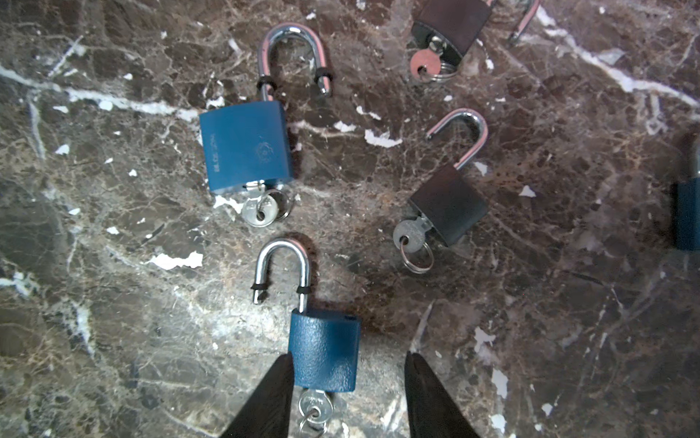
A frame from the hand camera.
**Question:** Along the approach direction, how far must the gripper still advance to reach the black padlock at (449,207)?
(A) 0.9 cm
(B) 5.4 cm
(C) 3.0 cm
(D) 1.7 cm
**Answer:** (B)

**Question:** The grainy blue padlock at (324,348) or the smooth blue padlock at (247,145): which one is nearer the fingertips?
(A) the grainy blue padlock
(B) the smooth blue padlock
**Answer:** (A)

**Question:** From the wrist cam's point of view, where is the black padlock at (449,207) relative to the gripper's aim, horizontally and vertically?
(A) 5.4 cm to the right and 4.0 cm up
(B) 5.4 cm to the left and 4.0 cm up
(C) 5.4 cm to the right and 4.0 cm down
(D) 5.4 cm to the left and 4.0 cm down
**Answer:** (A)

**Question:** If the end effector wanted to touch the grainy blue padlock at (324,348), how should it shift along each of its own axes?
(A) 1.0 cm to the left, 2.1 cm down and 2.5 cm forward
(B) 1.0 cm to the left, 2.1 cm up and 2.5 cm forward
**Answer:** (A)

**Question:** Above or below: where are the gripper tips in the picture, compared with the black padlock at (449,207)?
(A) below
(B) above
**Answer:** (A)

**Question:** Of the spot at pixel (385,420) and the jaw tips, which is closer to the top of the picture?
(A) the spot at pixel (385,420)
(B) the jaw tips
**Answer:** (B)

